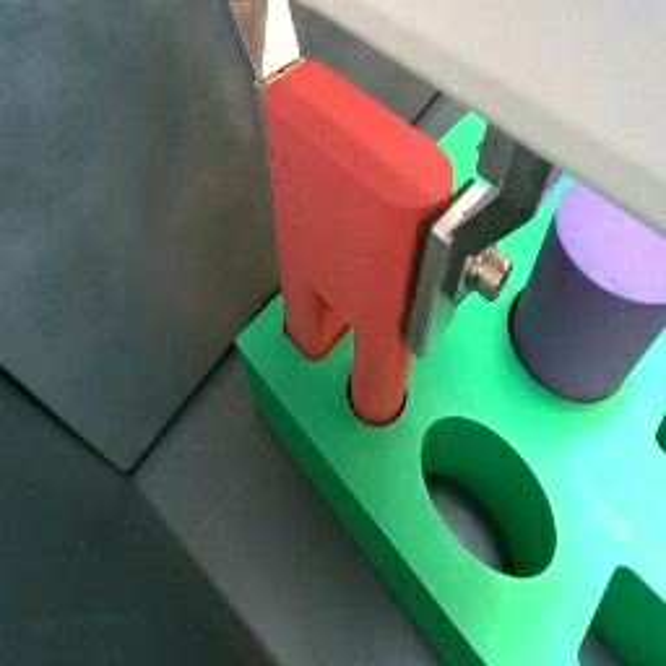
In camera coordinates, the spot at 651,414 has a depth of 16.6 cm.
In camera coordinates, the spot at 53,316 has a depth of 19.8 cm.
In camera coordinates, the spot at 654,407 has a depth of 16.8 cm.
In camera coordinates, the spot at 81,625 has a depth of 11.4 cm.
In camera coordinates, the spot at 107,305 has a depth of 21.2 cm.
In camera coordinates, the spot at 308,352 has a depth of 19.8 cm.
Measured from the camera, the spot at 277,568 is 19.6 cm away.
